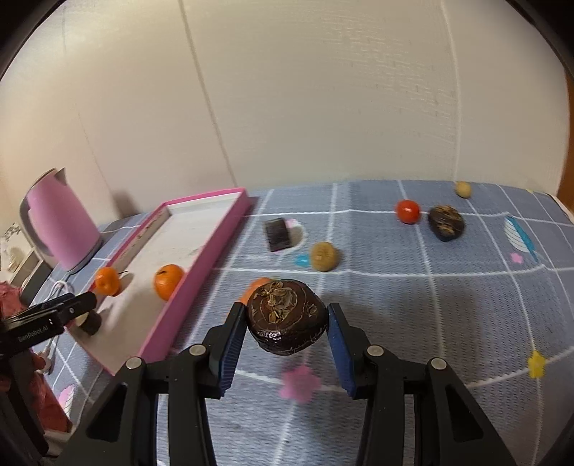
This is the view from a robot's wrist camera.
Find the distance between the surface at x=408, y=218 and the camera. 0.218 metres
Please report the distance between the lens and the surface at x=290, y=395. 0.125 metres
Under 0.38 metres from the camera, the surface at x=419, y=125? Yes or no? Yes
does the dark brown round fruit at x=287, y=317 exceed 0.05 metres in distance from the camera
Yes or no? Yes
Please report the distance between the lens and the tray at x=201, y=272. 0.220 metres
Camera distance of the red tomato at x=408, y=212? 0.216 metres
